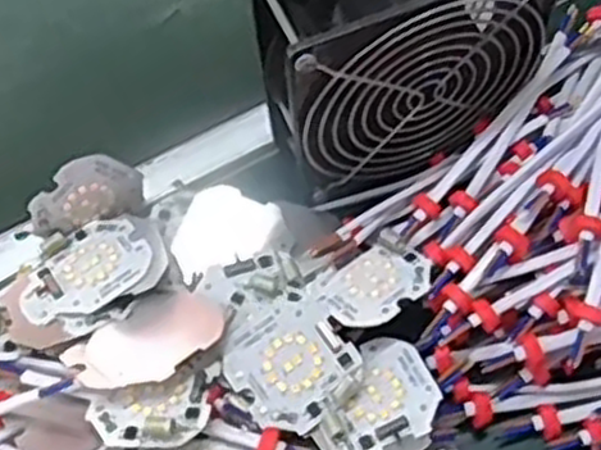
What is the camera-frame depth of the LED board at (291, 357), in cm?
35.0
